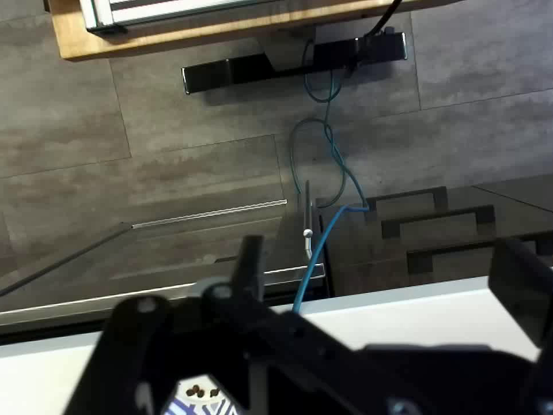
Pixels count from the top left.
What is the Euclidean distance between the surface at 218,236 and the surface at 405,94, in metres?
0.74 m

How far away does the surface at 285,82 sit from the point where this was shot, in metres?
1.30 m

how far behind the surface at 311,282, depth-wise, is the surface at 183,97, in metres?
0.78 m

